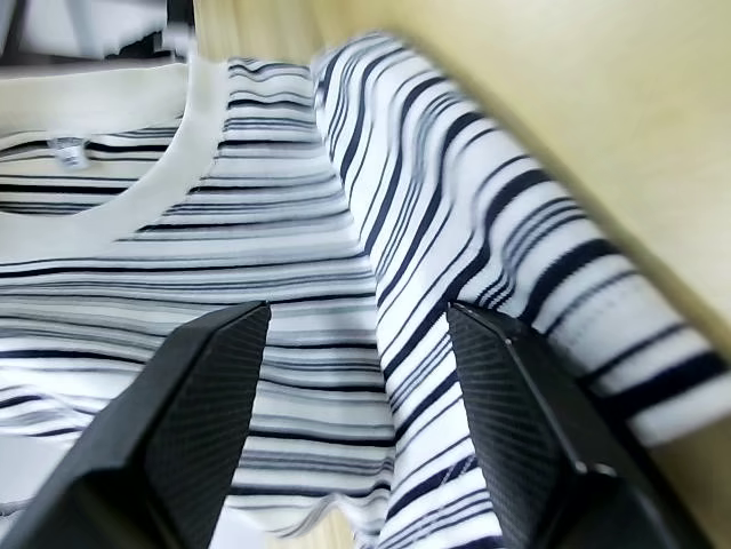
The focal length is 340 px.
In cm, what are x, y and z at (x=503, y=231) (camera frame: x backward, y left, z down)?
(-8.3, -3.2, -1.5)

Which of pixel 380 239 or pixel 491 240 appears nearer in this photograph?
pixel 491 240

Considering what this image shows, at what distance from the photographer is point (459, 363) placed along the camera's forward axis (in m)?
0.090

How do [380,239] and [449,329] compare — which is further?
[380,239]

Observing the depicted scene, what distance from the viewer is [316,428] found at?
0.137 m

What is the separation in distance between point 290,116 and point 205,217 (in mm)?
67

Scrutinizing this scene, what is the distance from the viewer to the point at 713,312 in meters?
0.057

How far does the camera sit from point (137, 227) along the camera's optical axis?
15.8 cm

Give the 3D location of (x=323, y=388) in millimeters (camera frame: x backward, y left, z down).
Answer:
(-141, 18, 39)

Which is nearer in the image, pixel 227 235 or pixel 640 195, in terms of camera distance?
pixel 640 195

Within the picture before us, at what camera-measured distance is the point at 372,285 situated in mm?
146

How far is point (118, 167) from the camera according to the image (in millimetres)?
172

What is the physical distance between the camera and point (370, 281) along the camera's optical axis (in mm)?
147

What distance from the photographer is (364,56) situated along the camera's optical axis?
0.425 ft

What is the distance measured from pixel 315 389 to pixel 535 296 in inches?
3.74

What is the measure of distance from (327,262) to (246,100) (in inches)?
3.90

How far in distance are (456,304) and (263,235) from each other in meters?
0.102

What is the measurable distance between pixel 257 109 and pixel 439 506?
0.624ft

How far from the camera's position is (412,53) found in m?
0.111

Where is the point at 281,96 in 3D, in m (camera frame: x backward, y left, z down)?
(-0.177, 0.044, -0.100)

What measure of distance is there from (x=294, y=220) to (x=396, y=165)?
0.202ft

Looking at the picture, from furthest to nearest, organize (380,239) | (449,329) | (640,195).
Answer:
(380,239)
(449,329)
(640,195)

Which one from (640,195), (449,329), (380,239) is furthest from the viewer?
(380,239)
